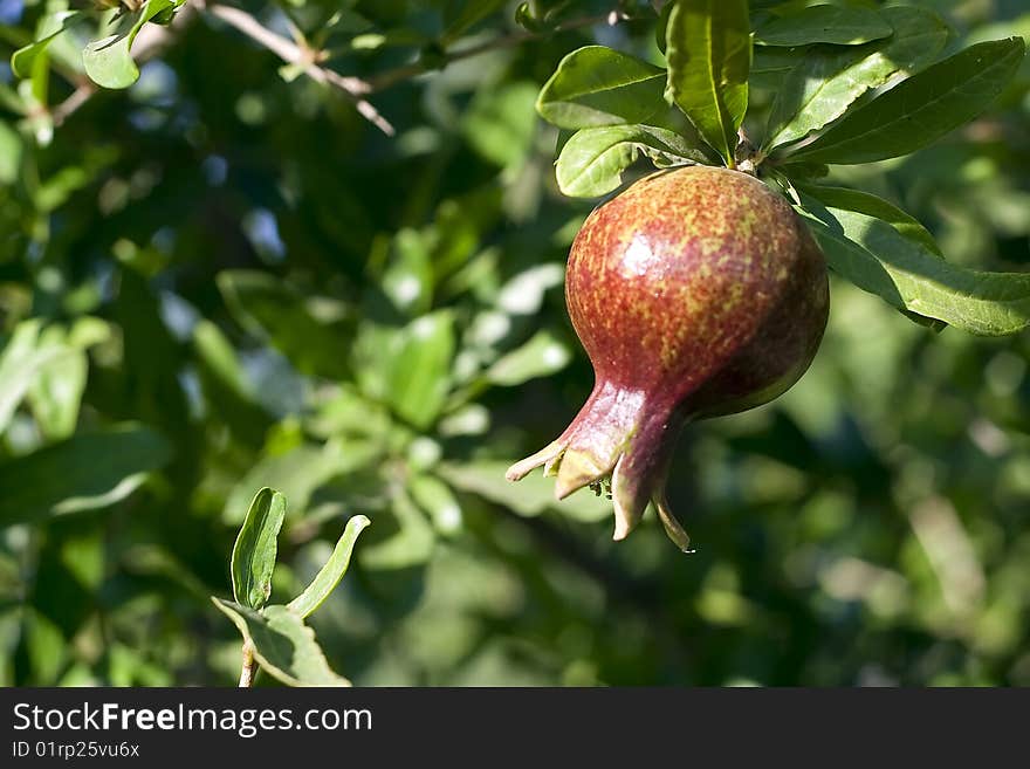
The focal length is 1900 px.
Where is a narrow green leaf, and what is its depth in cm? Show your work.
Location: (921, 105)
Endpoints: (795, 157), (1024, 47)
Span in pixels = √((1024 - 795)² + (157 - 47)²) = 254 px
True span ≈ 5.9 cm
Distance = focal length × true span / span in pixels = 1900 × 5.9 / 254 = 44.1 cm
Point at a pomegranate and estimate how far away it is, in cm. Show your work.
Location: (679, 324)
Endpoints: (595, 489), (756, 180)
Span in pixels = √((756 - 595)² + (489 - 180)²) = 348 px
True span ≈ 7.5 cm
Distance = focal length × true span / span in pixels = 1900 × 7.5 / 348 = 40.9 cm
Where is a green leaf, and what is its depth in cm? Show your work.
Location: (850, 75)
Endpoints: (763, 143), (939, 19)
Span in pixels = √((939 - 763)² + (143 - 19)²) = 215 px
True span ≈ 4.9 cm
Distance = focal length × true span / span in pixels = 1900 × 4.9 / 215 = 43.3 cm
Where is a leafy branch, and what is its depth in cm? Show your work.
Location: (281, 620)
Endpoints: (272, 489), (288, 684)
Span in pixels = √((288 - 272)² + (684 - 489)²) = 196 px
True span ≈ 4.2 cm
Distance = focal length × true span / span in pixels = 1900 × 4.2 / 196 = 40.7 cm
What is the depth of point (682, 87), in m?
0.411
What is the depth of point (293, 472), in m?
0.630
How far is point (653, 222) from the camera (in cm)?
40.4
